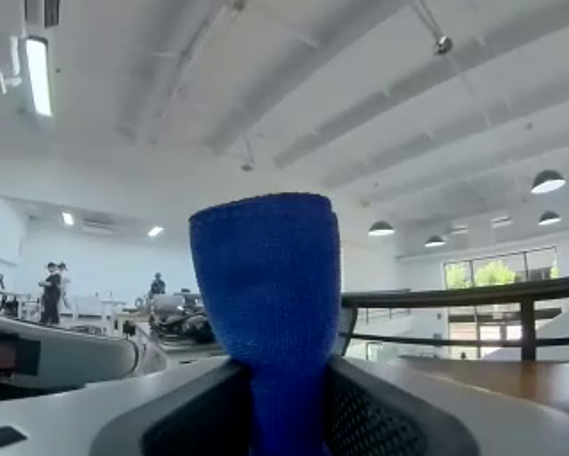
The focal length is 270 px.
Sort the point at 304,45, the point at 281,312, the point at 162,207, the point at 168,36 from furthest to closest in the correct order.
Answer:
the point at 162,207, the point at 304,45, the point at 168,36, the point at 281,312

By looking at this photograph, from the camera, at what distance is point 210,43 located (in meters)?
2.28

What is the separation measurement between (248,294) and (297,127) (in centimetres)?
453.7

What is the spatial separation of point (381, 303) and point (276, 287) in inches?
53.68

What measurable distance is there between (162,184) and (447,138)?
489.1 cm

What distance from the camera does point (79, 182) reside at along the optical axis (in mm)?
3432

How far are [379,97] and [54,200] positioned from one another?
500.8 cm

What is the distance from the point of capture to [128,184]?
386.8 centimetres

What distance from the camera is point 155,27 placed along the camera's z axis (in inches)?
85.31

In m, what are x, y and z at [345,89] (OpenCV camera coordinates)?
(0.863, -1.937, 3.486)

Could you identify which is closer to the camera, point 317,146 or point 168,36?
point 168,36

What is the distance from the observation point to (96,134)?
3.59 metres

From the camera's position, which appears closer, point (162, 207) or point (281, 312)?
point (281, 312)

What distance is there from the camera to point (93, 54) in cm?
227.9

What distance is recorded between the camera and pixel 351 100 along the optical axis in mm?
3724

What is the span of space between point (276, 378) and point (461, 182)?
6385 millimetres

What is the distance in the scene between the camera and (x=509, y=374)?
64.4 cm

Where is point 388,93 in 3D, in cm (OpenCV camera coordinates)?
(151.1, -194.7, 352.2)

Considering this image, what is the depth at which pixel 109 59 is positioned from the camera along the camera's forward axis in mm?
2409

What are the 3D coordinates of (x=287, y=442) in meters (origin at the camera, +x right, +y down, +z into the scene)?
(0.001, 0.090, 0.096)

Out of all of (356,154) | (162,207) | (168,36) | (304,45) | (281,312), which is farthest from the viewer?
(356,154)

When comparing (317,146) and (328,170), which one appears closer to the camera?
(317,146)

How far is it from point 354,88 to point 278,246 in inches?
157.48
